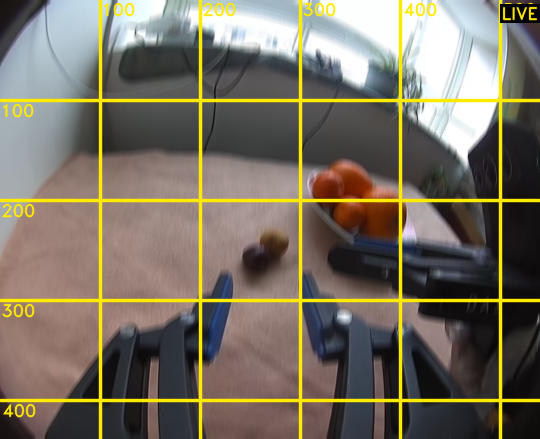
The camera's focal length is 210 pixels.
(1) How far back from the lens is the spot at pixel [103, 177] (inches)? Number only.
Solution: 8.6
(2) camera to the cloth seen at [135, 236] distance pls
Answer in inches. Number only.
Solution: 6.8
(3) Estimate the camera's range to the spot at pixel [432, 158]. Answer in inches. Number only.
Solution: 25.7
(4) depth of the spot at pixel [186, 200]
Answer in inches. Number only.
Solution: 9.0
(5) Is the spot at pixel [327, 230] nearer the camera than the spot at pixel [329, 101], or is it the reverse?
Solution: spot at pixel [327, 230]
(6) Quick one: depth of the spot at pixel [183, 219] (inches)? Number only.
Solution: 8.2
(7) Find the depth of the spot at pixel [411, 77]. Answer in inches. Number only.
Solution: 14.2
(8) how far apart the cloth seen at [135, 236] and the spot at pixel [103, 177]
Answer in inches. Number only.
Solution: 5.2
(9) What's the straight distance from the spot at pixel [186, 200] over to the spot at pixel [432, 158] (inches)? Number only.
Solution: 37.5
